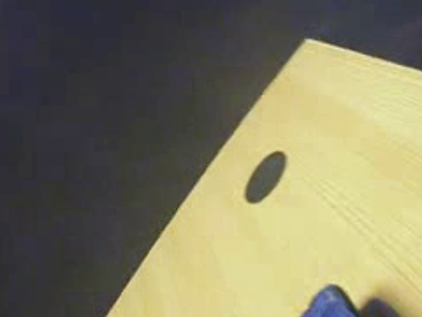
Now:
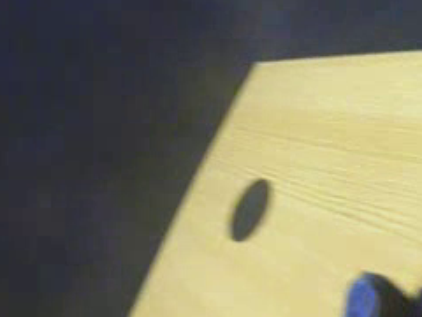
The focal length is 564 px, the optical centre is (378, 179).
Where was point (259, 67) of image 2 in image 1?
[306, 45]
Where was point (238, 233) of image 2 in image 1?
[251, 194]
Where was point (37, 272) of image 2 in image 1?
[79, 197]
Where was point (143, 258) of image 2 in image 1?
[174, 197]
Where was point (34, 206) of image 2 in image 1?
[85, 142]
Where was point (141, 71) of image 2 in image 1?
[199, 36]
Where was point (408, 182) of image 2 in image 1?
[386, 190]
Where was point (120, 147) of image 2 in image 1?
[170, 99]
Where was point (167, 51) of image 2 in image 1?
[226, 21]
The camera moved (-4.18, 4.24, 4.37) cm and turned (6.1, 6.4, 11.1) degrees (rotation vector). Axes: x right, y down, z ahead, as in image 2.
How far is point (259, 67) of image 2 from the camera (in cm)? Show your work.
Same point in image 1: (306, 45)
Lens distortion: too large to triangulate
Depth ~ 50.1 cm
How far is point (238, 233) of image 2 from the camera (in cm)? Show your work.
Same point in image 1: (251, 194)
Lens distortion: too large to triangulate
Depth ~ 38.3 cm
